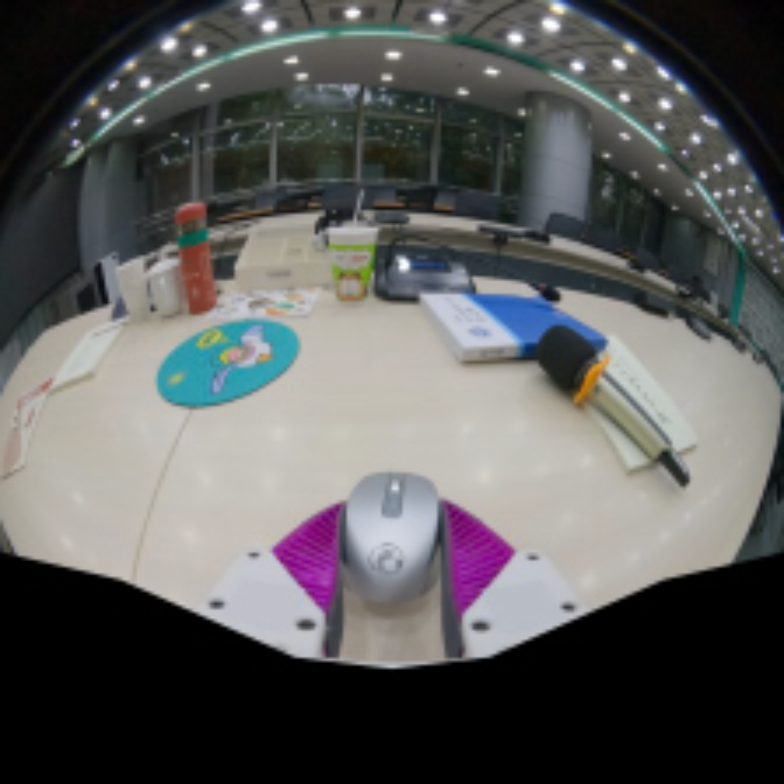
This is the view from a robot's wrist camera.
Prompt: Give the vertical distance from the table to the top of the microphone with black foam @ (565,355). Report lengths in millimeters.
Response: 69

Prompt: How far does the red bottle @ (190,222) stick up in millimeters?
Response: 206

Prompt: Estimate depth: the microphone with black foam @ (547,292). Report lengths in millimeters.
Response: 534

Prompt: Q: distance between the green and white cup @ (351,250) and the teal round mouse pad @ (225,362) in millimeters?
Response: 264

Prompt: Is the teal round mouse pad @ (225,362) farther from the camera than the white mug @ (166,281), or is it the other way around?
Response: white mug

